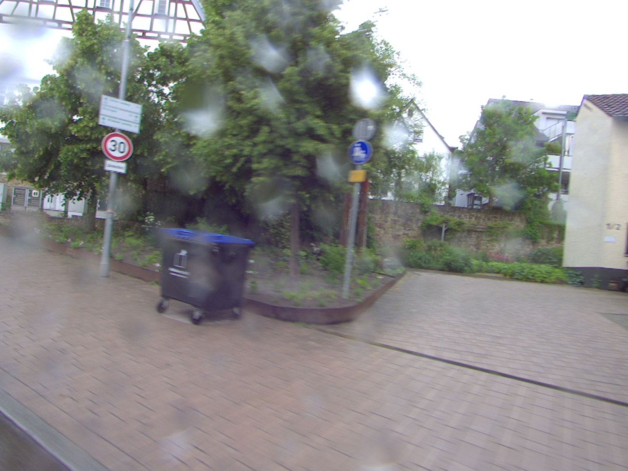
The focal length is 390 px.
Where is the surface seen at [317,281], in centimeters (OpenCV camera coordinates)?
(7, 102, 887)

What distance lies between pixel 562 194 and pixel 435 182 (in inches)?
393

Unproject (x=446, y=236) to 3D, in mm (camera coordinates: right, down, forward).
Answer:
(8234, 98, 24521)

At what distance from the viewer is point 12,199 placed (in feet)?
64.8

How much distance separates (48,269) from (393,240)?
24.4 metres

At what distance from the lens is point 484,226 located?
24.4 metres

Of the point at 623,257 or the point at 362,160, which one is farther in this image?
the point at 623,257

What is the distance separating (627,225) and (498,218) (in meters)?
15.1

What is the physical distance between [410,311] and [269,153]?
418 cm

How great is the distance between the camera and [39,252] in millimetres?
10925

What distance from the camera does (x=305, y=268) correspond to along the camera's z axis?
1041 centimetres

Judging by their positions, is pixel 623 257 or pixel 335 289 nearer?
pixel 335 289

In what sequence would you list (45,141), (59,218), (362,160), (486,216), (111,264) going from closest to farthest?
(362,160)
(111,264)
(45,141)
(59,218)
(486,216)

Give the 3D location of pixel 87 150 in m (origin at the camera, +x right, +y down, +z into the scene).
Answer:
(-7.04, -2.55, 11.84)

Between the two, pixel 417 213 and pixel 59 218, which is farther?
pixel 417 213

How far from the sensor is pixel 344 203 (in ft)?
44.6

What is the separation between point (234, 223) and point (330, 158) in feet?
43.7

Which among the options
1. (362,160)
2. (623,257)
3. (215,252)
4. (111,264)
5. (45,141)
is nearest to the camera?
(215,252)

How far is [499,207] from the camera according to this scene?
3202 centimetres

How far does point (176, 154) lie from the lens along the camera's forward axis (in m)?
11.5

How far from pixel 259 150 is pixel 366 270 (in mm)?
5688

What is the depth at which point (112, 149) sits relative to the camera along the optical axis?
8.36 m

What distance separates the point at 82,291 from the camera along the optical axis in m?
7.03
